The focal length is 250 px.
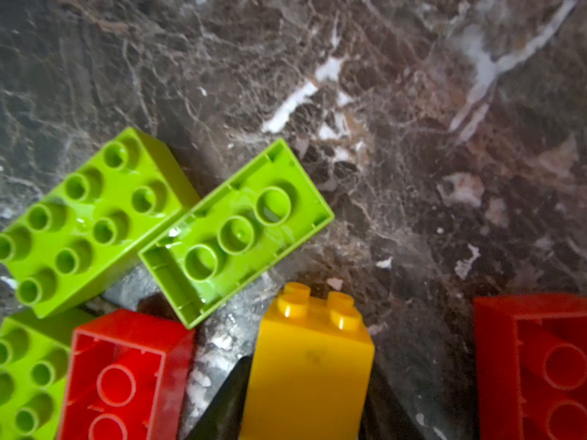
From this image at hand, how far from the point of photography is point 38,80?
110mm

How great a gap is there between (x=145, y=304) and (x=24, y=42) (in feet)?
0.38

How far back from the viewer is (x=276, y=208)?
0.09 m

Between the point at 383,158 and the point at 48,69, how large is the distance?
0.14 meters

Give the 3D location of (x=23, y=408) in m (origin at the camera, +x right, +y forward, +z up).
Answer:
(-0.089, 0.083, -0.058)

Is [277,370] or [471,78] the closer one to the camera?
[277,370]

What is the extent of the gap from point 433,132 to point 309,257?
65mm

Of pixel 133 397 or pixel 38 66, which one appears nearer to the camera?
pixel 133 397

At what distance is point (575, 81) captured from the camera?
89 millimetres

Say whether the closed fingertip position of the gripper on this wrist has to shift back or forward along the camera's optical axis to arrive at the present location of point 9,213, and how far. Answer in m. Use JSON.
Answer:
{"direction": "forward", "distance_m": 0.018}

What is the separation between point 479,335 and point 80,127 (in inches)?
6.83

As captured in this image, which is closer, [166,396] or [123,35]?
[166,396]

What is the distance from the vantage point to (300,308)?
0.242 feet

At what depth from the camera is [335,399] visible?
0.07 meters

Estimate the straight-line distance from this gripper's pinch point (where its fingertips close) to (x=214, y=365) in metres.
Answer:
0.04

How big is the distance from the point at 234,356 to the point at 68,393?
0.05 meters

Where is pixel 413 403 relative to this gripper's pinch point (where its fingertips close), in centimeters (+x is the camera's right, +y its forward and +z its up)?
(4.5, 0.1, -1.4)

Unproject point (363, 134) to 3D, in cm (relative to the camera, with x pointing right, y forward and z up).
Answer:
(2.7, 9.6, 3.1)

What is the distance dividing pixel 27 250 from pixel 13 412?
5.3 cm

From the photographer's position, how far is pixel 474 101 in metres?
0.09

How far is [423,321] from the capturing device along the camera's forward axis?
0.09 meters

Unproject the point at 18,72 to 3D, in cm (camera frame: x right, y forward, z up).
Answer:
(-11.5, 11.0, 5.8)

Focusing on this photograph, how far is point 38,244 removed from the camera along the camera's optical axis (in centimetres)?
8.8

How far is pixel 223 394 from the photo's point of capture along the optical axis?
7.3 cm

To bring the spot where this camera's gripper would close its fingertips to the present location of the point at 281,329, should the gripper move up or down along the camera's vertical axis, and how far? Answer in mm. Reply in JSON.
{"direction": "up", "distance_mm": 25}
